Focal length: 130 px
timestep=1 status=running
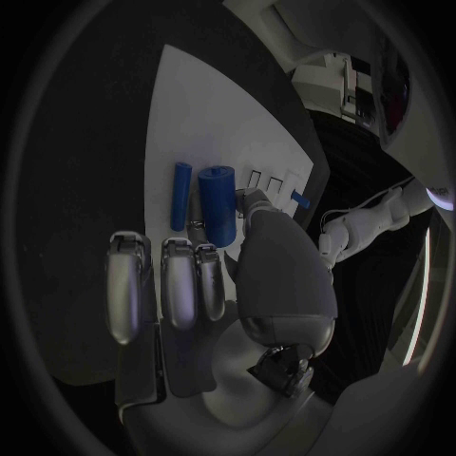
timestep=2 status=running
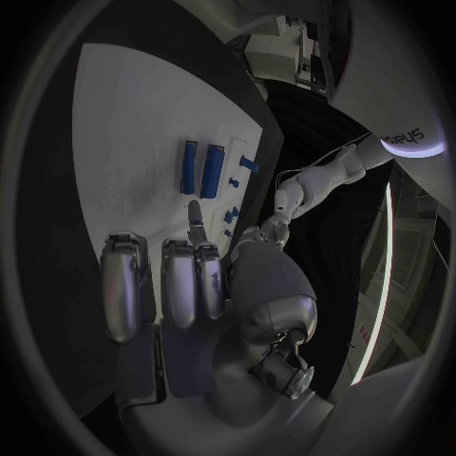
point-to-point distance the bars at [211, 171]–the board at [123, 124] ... 5 inches
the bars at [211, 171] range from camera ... 7 inches
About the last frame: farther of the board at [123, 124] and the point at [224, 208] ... the point at [224, 208]
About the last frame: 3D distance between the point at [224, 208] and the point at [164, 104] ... 9 inches
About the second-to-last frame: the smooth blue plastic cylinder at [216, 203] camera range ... 4 inches
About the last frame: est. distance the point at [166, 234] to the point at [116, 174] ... 4 inches
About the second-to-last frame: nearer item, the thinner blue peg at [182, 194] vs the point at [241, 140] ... the thinner blue peg at [182, 194]
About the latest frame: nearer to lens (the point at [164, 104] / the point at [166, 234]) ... the point at [164, 104]
